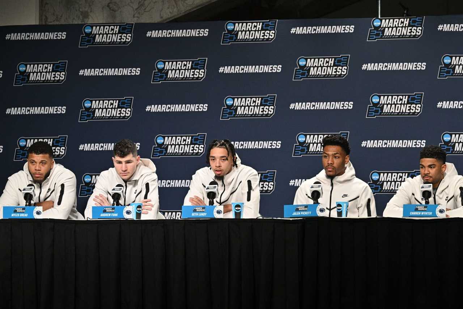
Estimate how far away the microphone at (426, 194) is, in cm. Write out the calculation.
Edges: (426, 182), (426, 204)
True size across the view ≈ 15.4 cm
Size in pixels = 204 − 182 = 22 px
Focal length ≈ 1090 px
Depth = focal length × true size / size in pixels = 1090 × 15.4 / 22 = 763.0 cm
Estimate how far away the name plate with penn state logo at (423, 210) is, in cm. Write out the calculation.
Edges: (402, 210), (445, 210)
True size across the view ≈ 28.4 cm
Size in pixels = 445 − 402 = 43 px
Depth = focal length × true size / size in pixels = 1090 × 28.4 / 43 = 719.9 cm
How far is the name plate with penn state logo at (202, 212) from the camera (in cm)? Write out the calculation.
Edges: (181, 212), (223, 212)
True size across the view ≈ 26.6 cm
Size in pixels = 223 − 181 = 42 px
Depth = focal length × true size / size in pixels = 1090 × 26.6 / 42 = 690.3 cm
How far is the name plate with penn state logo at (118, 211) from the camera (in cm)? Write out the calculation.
Edges: (91, 211), (141, 211)
True size across the view ≈ 32.2 cm
Size in pixels = 141 − 91 = 50 px
Depth = focal length × true size / size in pixels = 1090 × 32.2 / 50 = 702.0 cm
